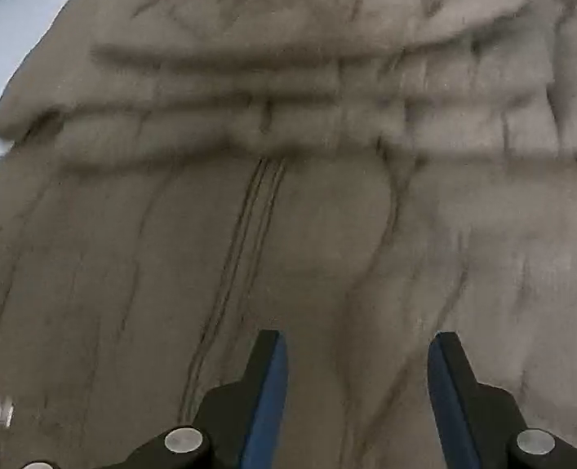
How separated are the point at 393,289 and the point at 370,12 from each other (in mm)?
128

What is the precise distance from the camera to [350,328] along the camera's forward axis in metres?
0.19

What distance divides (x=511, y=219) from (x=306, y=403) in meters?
0.11

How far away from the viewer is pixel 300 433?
17.0 centimetres

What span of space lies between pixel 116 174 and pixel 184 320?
10.5cm

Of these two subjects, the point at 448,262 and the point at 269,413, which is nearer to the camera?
the point at 269,413

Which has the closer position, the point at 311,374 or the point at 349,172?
the point at 311,374

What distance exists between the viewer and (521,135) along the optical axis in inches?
8.07

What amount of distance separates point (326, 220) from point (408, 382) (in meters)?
0.08

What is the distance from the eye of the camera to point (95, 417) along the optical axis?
202 millimetres

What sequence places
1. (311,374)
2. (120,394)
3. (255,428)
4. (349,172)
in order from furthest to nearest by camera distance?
(349,172)
(120,394)
(311,374)
(255,428)

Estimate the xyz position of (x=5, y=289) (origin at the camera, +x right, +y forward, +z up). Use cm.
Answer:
(-16.7, 26.0, -3.3)

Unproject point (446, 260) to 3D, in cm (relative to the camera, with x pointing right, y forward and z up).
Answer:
(6.1, 18.8, -1.0)

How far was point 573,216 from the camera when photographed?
17.9 cm

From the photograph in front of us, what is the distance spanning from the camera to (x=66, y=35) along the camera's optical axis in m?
0.32

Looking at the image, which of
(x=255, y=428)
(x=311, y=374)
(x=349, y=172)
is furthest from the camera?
(x=349, y=172)

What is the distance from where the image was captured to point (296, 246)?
216 mm

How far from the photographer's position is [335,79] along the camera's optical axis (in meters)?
0.23

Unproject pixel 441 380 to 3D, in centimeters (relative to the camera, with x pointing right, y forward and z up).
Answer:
(3.2, 10.0, -3.1)

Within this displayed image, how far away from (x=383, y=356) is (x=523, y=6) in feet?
0.58

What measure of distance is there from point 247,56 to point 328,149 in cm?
6.1

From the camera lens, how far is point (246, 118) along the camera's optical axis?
9.77 inches

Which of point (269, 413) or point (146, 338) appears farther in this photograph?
point (146, 338)
